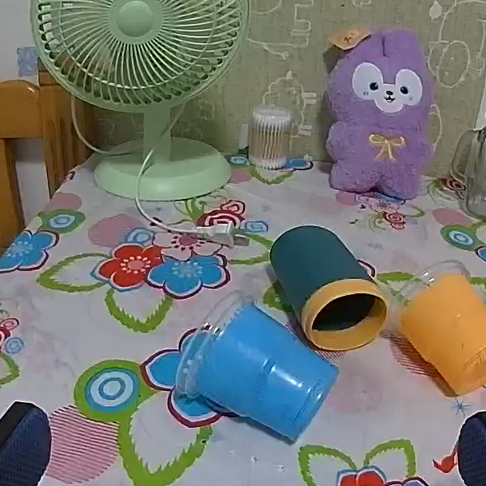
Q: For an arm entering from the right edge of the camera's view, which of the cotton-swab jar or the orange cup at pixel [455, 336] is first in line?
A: the orange cup
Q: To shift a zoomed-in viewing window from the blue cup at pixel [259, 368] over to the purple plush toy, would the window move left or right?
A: right
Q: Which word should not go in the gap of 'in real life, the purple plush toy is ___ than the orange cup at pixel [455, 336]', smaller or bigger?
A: smaller
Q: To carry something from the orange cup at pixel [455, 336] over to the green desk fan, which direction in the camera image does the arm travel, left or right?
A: left
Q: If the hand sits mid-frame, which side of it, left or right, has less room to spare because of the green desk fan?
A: left
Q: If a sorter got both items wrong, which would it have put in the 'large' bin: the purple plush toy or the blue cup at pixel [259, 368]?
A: the blue cup
